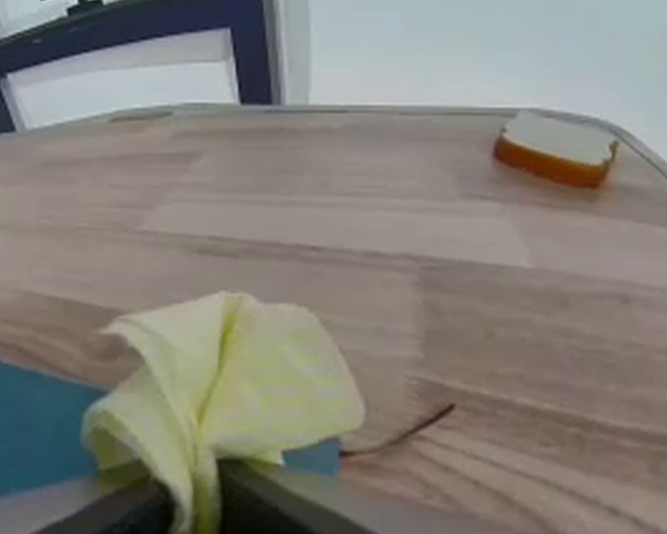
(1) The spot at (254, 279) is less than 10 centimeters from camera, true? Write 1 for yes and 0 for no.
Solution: 0
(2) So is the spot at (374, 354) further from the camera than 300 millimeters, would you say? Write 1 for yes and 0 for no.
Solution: 0
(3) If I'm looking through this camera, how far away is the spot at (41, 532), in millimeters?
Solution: approximately 45 millimeters
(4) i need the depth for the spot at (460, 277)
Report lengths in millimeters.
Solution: approximately 212 millimeters
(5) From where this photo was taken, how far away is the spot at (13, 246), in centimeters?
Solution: approximately 21.9 centimeters
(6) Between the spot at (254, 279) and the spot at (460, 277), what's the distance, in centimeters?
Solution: approximately 11.1 centimeters
